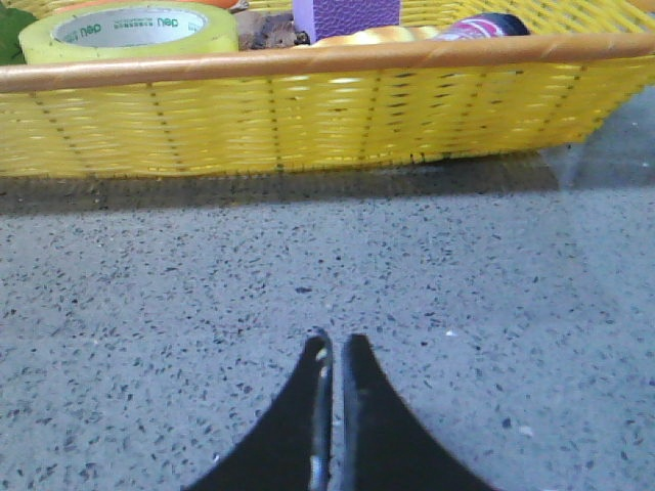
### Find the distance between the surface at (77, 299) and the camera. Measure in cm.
19cm.

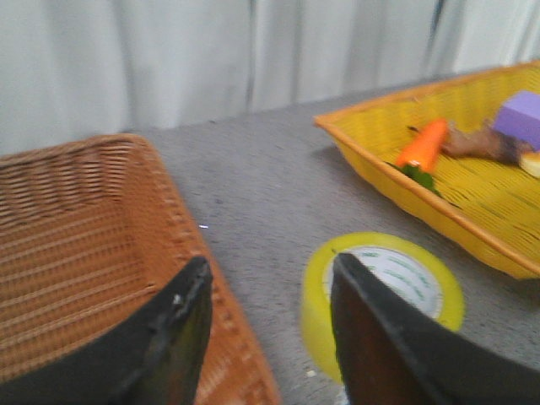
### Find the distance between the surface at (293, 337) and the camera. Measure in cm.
32cm.

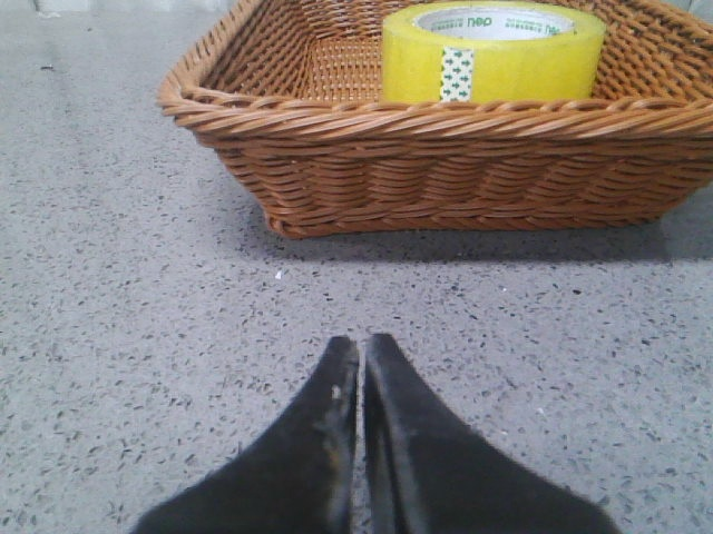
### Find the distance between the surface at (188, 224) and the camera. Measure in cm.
25cm.

